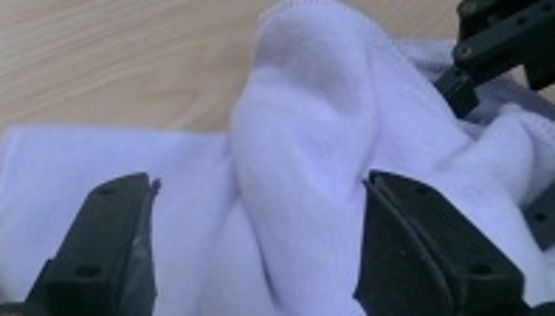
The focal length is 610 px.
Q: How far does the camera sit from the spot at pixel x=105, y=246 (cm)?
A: 7.8 centimeters
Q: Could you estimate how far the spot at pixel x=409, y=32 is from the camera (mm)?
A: 381 millimeters
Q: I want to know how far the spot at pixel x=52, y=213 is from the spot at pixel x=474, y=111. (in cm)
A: 18.7 centimeters
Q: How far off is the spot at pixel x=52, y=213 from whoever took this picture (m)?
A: 0.199 meters
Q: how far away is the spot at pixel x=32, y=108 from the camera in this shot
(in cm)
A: 24.1 centimeters
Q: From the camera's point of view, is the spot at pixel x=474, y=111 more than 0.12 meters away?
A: yes
